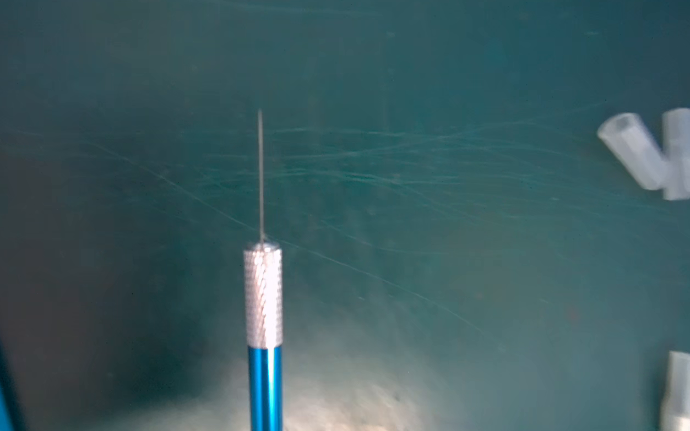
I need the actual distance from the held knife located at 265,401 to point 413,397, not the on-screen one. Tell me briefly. A string stretched from the held knife located at 265,401 to point 413,397 would measure 9.4 centimetres.
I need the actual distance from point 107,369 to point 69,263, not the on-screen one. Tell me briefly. A string stretched from point 107,369 to point 69,263 would measure 3.5 centimetres.
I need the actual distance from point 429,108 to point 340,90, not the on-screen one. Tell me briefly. A string stretched from point 429,108 to point 340,90 would measure 3.9 centimetres.
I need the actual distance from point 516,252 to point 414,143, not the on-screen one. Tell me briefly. A string stretched from point 516,252 to point 414,143 would measure 6.6 centimetres.
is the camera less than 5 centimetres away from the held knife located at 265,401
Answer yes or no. no
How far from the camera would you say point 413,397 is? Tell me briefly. The z-distance from the camera to point 413,397 is 15.5 centimetres.
